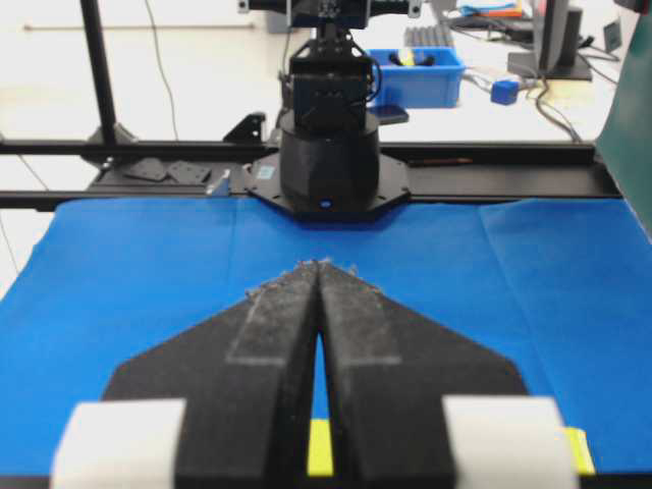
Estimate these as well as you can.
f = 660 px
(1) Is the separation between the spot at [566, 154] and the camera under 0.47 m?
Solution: No
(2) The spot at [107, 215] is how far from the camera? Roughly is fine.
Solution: Somewhere near 78 cm.
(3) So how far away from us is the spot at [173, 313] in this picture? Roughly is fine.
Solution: I'd say 62 cm.
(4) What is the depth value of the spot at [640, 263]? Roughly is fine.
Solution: 71 cm.
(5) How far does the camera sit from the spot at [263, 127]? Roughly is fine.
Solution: The depth is 97 cm.
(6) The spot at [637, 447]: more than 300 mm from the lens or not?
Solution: Yes
